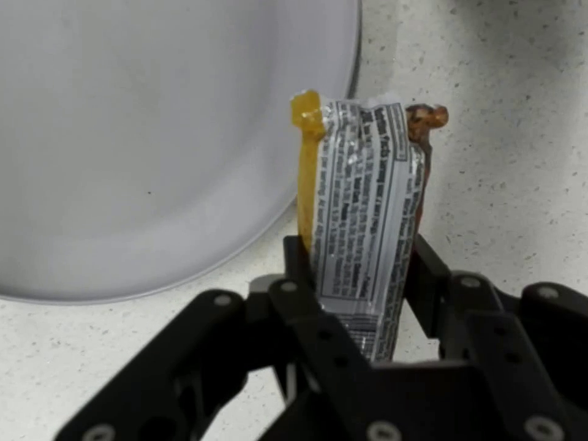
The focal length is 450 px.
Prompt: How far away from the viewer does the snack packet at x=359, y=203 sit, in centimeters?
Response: 14.0

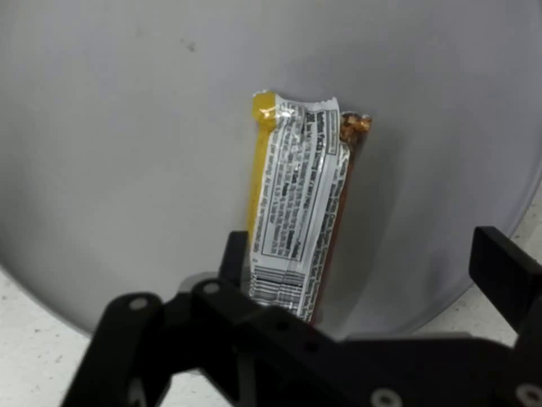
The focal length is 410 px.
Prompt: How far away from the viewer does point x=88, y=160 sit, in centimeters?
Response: 19.3

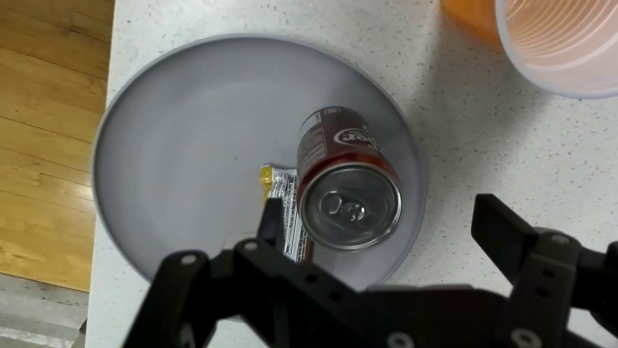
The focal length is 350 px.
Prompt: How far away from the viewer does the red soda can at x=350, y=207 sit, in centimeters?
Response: 17.7

